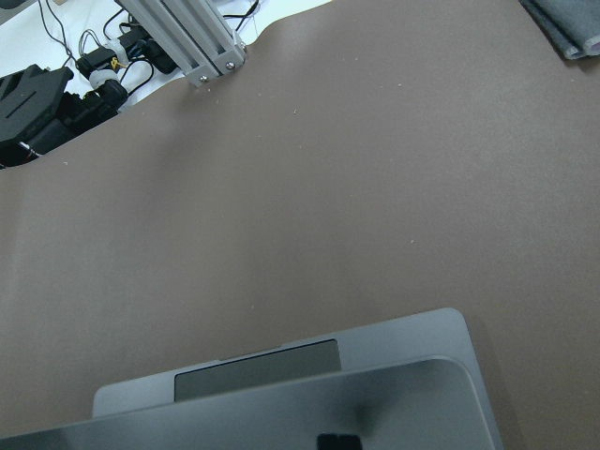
How far is the surface at (75, 43) from me, looking through this camera?
A: 86.4 cm B: 60.7 cm

A

The surface at (149, 247) — depth?
A: 41.9 cm B: 20.4 cm C: 9.9 cm

A

depth from camera for the surface at (193, 40)
A: 22.8 cm B: 84.4 cm C: 43.8 cm

C

How much farther than the surface at (339, 302) is the surface at (64, 364) from the camera?
A: 2.9 cm B: 8.7 cm C: 5.1 cm

B

How far away does the surface at (140, 44) sit from the point where this was shot?
A: 111.6 cm B: 40.2 cm C: 66.9 cm D: 186.0 cm

C

Need depth of the surface at (84, 369) from the camera.
A: 67.3 cm B: 39.2 cm

B

I'd like to know the distance between the surface at (84, 369) and the surface at (140, 44).
A: 49.7 cm B: 78.9 cm

A

